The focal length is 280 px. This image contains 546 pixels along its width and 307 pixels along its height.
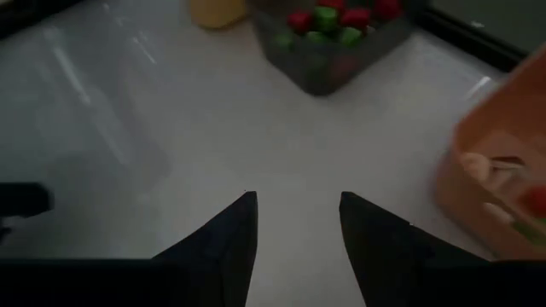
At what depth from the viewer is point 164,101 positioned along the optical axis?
13.41 inches

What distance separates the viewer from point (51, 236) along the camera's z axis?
27.2 cm

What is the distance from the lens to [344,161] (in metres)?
0.274

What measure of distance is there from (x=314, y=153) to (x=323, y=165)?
0.016 m

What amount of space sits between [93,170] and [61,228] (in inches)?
2.60

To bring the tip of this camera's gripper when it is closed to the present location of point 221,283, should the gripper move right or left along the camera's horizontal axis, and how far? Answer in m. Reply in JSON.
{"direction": "left", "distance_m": 0.022}

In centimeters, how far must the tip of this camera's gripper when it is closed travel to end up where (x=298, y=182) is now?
16.1

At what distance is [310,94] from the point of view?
1.050 ft

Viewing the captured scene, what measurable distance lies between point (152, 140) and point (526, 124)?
38.8 centimetres

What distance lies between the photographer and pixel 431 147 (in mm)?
271

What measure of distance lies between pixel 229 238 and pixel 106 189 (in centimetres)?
28.0

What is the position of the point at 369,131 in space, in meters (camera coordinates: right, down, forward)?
(0.098, -0.025, 0.288)

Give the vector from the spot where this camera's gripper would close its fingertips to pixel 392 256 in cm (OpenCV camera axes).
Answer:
(1.8, 0.6, -4.1)

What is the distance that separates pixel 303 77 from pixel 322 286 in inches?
8.23

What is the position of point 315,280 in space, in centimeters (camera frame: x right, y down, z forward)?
(3.3, 10.2, 22.5)

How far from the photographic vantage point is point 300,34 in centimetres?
34.6

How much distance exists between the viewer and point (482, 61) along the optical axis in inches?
12.39

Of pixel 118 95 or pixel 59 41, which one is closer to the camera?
pixel 118 95

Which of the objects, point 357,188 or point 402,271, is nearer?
point 402,271

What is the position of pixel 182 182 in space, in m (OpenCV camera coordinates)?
(-0.096, 0.028, 0.284)

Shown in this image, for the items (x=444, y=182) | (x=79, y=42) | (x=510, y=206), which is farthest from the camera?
(x=79, y=42)

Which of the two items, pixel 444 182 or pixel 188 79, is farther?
pixel 188 79

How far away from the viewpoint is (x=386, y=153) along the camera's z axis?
27.3cm

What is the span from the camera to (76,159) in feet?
1.030

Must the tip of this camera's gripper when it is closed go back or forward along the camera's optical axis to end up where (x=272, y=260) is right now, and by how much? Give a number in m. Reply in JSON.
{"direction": "forward", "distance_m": 0.127}

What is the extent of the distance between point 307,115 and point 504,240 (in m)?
0.199

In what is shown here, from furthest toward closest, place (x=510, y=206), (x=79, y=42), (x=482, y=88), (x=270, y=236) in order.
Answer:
(x=79, y=42) → (x=482, y=88) → (x=270, y=236) → (x=510, y=206)
